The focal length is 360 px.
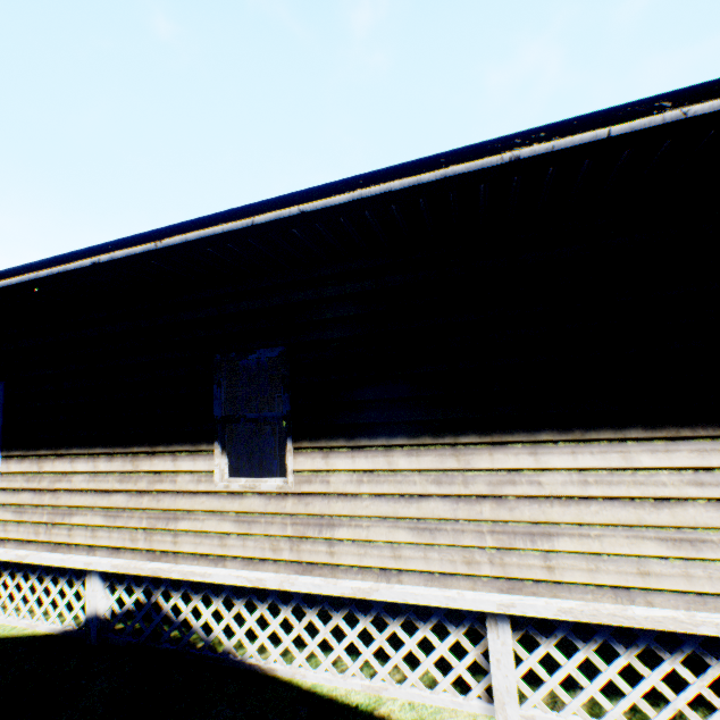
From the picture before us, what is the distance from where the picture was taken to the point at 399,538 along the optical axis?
358 cm

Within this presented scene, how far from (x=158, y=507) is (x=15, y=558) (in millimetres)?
2563

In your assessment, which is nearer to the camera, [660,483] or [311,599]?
[660,483]

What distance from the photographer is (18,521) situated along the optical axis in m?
5.28

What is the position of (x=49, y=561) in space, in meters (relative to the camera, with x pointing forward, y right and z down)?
(4.86, -4.18, 2.72)

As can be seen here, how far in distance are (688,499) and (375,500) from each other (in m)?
2.61

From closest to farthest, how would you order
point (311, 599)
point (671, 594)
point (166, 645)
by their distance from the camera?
point (671, 594), point (311, 599), point (166, 645)

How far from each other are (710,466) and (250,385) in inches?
298

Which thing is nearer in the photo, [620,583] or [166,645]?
[620,583]

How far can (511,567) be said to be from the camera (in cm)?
325

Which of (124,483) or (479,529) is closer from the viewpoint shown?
(479,529)

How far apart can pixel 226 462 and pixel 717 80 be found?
5.09 metres

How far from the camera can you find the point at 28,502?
5.25 m

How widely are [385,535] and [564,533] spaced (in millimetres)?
1615

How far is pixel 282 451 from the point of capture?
15137 mm

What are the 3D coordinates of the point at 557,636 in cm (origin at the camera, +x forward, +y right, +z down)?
(317, 171, 241)

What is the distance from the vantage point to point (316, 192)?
2763 mm

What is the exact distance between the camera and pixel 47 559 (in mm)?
4879

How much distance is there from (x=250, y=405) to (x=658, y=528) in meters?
7.21

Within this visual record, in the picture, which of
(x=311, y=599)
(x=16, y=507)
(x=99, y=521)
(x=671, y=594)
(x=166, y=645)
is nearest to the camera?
(x=671, y=594)

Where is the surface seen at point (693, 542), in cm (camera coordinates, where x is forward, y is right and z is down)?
(288, 263, 144)

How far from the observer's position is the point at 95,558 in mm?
4707

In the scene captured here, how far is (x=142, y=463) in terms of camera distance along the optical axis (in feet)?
15.3
